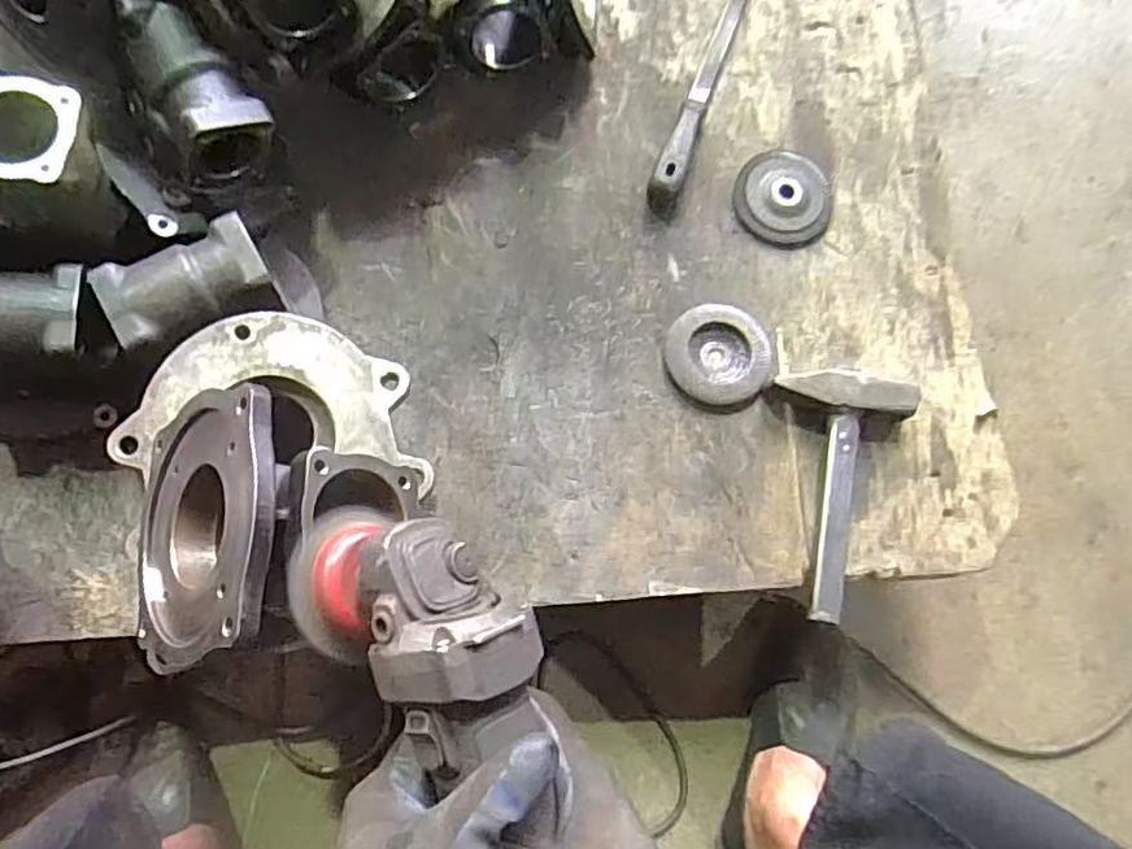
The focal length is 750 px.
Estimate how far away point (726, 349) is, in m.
0.67
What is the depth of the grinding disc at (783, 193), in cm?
70.8
